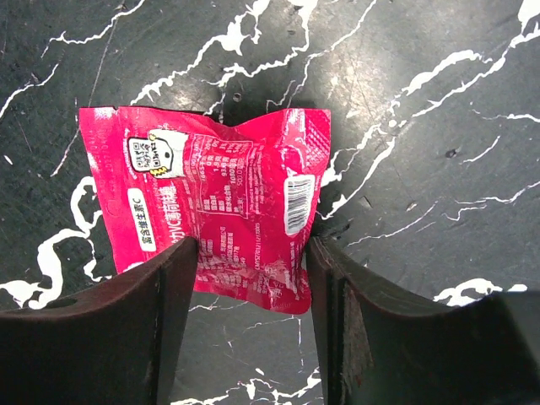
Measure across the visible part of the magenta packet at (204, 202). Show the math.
Physical size ≈ 7.8 cm
Edges: (203, 291), (205, 115)
Size in the image = √((205 − 203)² + (291 − 115)²) = 176 px
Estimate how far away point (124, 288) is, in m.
0.084
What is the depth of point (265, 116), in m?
0.122
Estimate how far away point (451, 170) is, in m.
0.136
